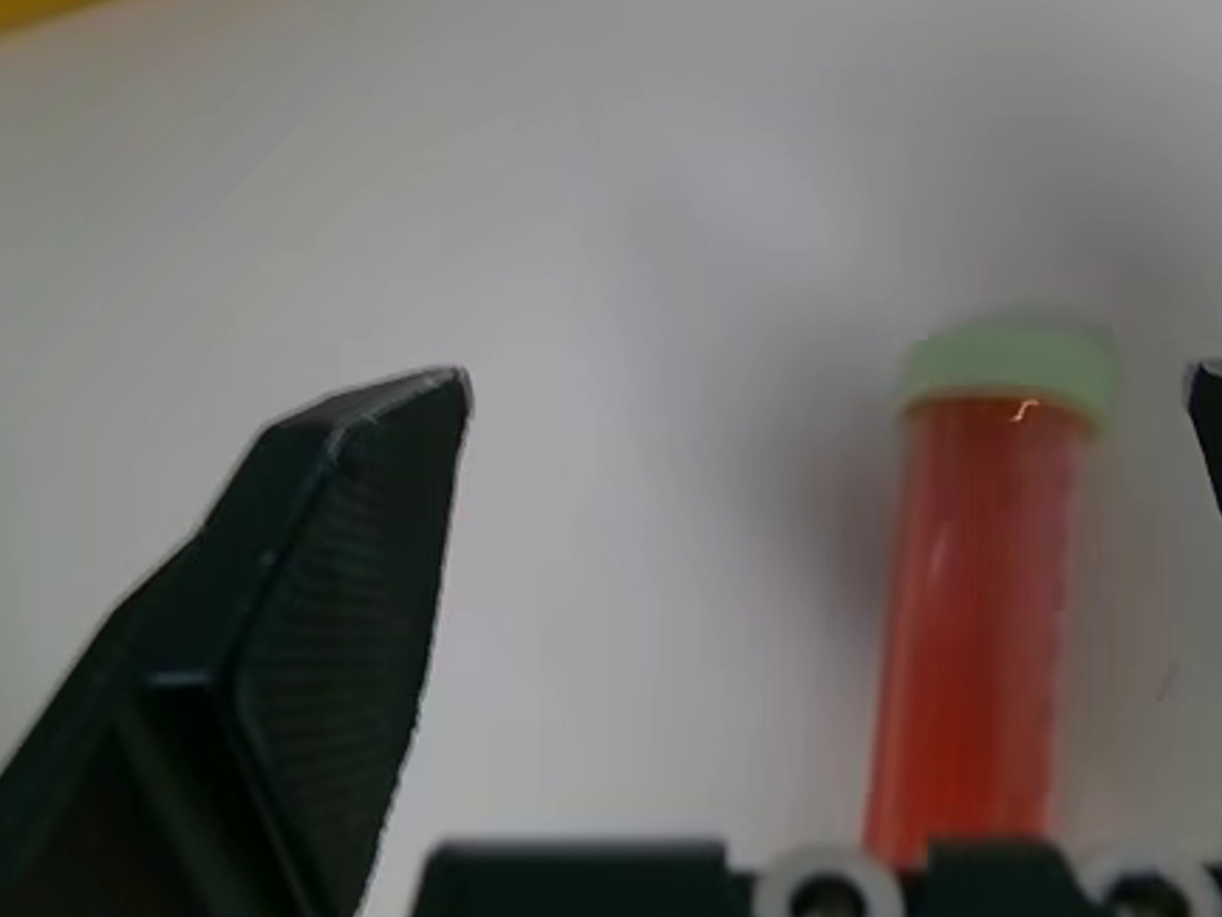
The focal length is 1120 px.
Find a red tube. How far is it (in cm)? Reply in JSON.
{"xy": [1008, 400], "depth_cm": 17.0}
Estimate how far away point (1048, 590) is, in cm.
16.5
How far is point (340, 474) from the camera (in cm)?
7.3
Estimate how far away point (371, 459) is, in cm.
7.9
